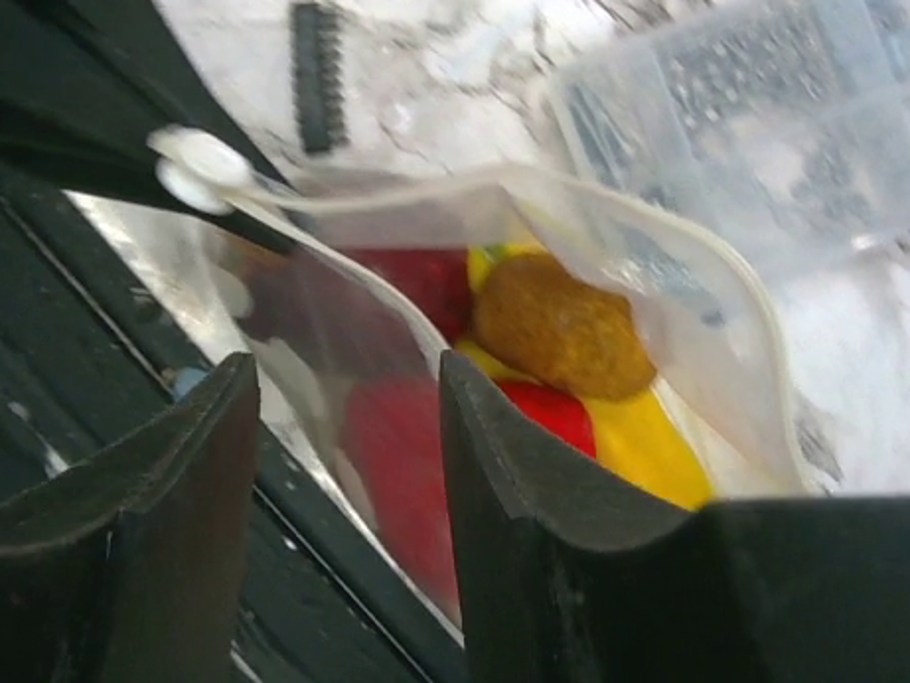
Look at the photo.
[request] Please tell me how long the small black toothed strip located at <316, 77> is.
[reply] 3.1 inches
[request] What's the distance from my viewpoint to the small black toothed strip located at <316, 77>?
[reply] 15.6 inches
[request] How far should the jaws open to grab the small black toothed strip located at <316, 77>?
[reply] 1.0 inches
